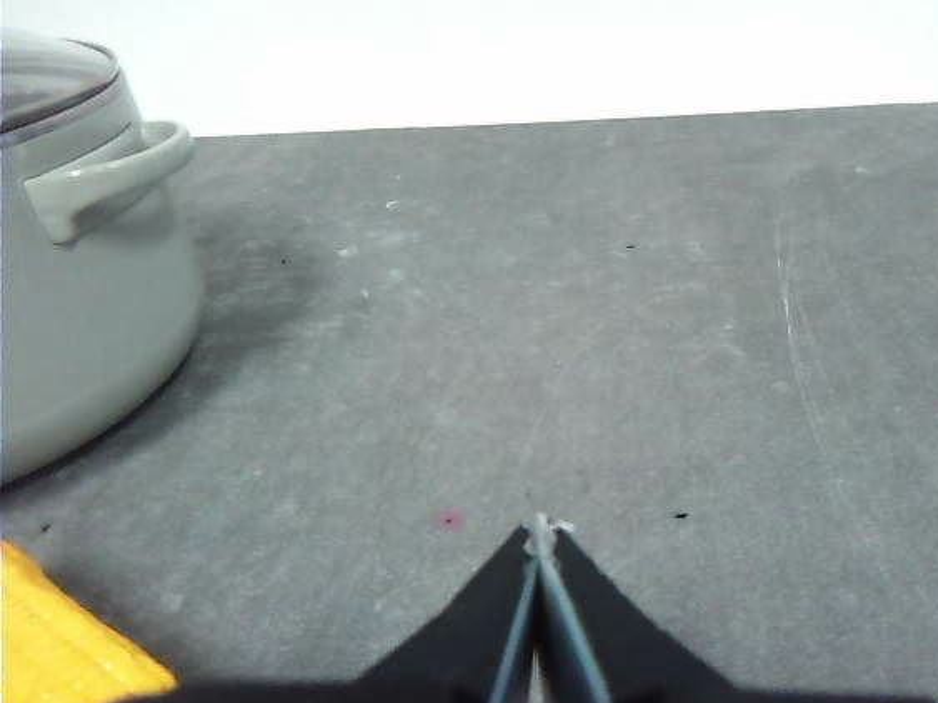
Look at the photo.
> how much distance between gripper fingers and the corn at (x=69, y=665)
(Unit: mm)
152 mm
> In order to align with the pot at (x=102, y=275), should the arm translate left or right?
Left
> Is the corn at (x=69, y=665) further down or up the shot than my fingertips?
Down
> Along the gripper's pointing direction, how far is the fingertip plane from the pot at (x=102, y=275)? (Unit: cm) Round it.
18 cm
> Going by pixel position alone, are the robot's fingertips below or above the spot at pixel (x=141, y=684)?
Above
